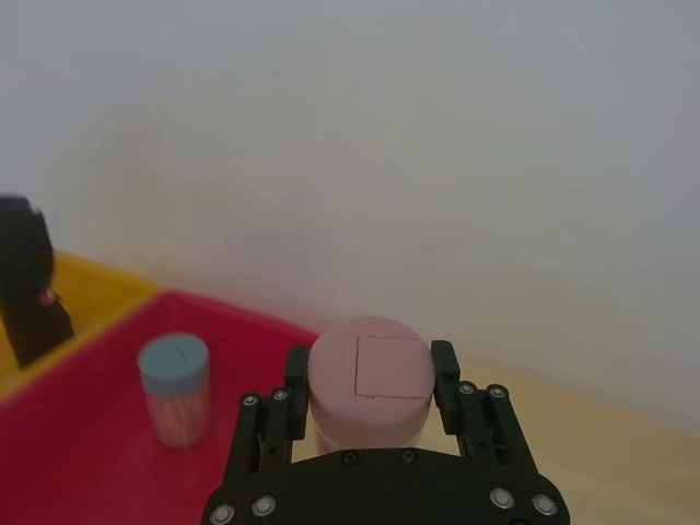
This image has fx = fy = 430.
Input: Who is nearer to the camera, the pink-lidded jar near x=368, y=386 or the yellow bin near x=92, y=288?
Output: the pink-lidded jar
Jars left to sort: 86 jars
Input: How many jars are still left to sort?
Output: There are 86 jars left to sort.
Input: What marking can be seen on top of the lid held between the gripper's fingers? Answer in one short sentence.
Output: It has a roughly rectangular outline, like a small flap, on its top.
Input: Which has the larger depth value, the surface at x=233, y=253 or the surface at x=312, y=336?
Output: the surface at x=233, y=253
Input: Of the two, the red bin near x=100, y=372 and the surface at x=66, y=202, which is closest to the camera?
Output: the red bin near x=100, y=372
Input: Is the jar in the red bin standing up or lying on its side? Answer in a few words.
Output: Standing upright.
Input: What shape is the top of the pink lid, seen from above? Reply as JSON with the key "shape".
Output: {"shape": "round"}
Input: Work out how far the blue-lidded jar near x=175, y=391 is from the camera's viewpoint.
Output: 314 millimetres
